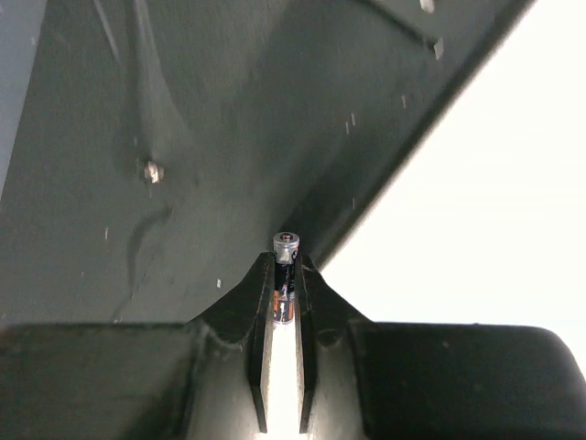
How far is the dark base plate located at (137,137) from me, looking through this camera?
~0.140 meters.
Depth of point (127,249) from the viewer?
~0.163 meters.
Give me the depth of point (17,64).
~0.134 meters.
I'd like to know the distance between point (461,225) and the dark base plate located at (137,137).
~0.130 meters.
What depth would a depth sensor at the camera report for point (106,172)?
~0.148 meters.
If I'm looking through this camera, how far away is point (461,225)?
~0.140 meters.
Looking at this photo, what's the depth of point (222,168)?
~0.142 meters.
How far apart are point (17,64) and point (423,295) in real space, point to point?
~0.185 meters.
